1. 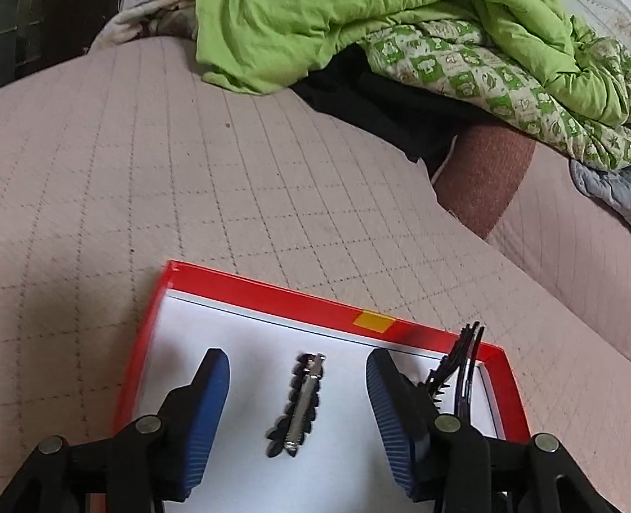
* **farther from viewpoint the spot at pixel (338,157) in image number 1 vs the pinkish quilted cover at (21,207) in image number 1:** The spot at pixel (338,157) in image number 1.
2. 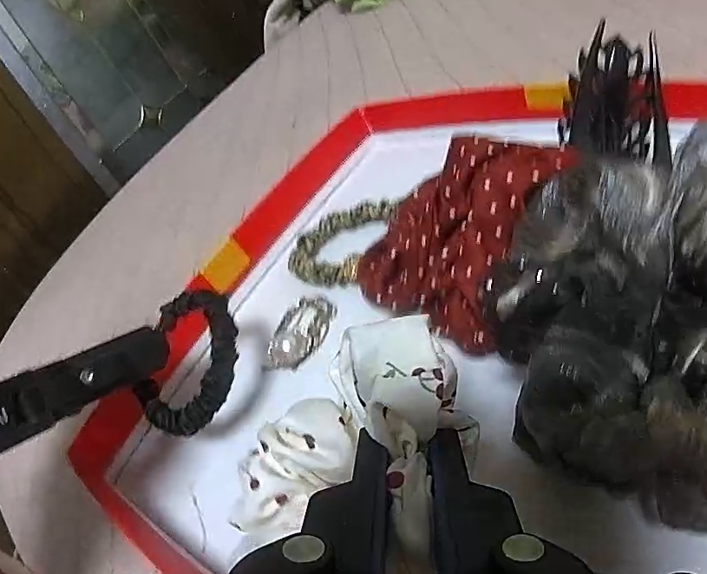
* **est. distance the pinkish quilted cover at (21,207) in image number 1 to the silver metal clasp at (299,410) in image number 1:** 22.6 cm.
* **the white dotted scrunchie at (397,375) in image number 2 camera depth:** 12.0 cm.
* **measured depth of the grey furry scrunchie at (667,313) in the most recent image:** 10.6 cm.
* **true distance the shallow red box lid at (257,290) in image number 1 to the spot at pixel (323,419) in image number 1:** 7.9 cm.
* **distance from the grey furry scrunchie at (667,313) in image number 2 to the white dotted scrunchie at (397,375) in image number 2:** 6.4 cm.
